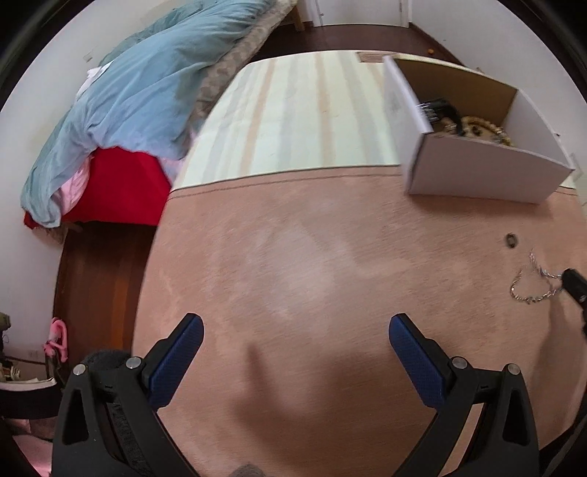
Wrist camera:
- the blue duvet at x=128, y=103 or the pink cloth at x=294, y=257 farther away: the blue duvet
- the striped pale cloth at x=294, y=110 depth (from camera): 9.0 in
- depth reading for the surface at x=446, y=140: 4.0 in
- range to the surface at x=272, y=381: 5.6 in
- foreground pick, the surface at x=204, y=79 vs the surface at x=337, y=426: the surface at x=337, y=426
- lens-to-surface at x=360, y=110 distance: 8.2 in
